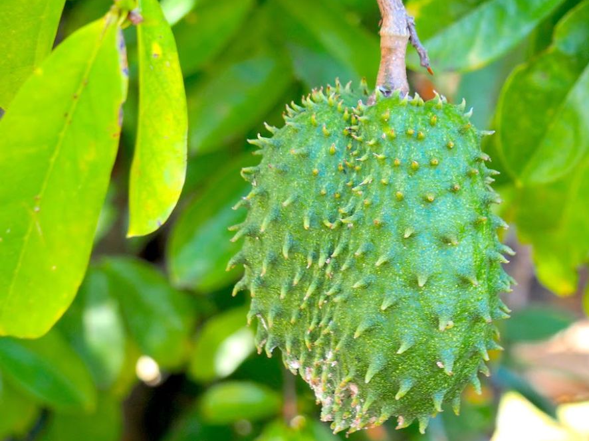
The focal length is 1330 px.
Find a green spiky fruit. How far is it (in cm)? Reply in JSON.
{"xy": [375, 254], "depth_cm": 61.8}
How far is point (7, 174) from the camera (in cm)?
56.6
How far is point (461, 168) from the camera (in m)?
0.634
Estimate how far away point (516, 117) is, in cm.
74.9
